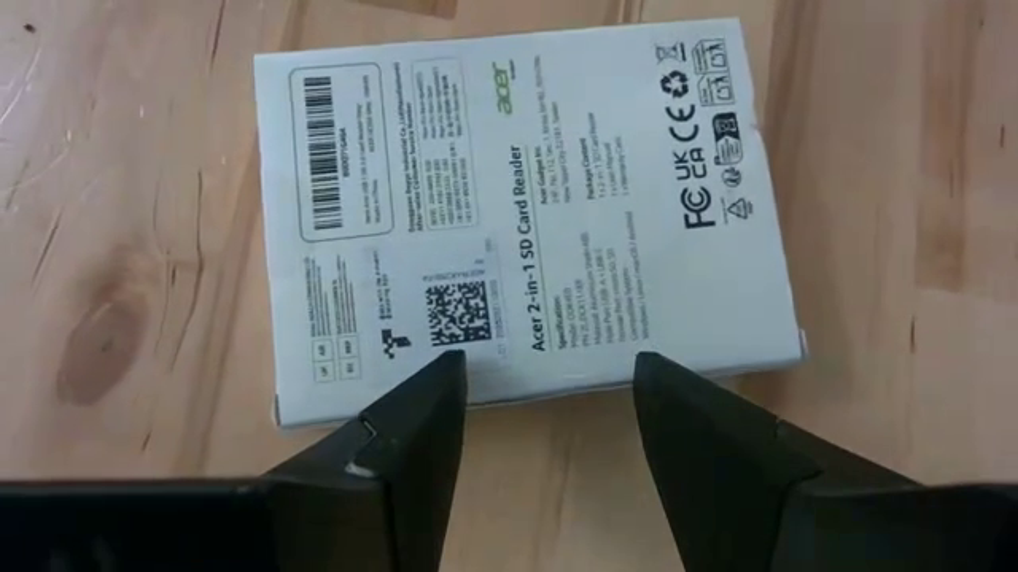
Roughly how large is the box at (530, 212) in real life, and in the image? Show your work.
Actual size ≈ 10.7 cm
Edge pixels: (267, 241), (770, 186)
Size in the image = sqrt((770 - 267)^2 + (241 - 186)^2) = 506 px
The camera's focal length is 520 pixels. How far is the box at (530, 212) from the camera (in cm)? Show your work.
Distance = focal length * actual size / size in the image = 520 * 10.7 / 506 = 11.0 cm
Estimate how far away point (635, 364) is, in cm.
10.4
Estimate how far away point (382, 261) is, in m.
0.104
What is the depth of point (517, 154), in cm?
10.8
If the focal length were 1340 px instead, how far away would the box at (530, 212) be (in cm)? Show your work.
Distance = focal length * actual size / size in the image = 1340 * 10.7 / 506 = 28.3 cm
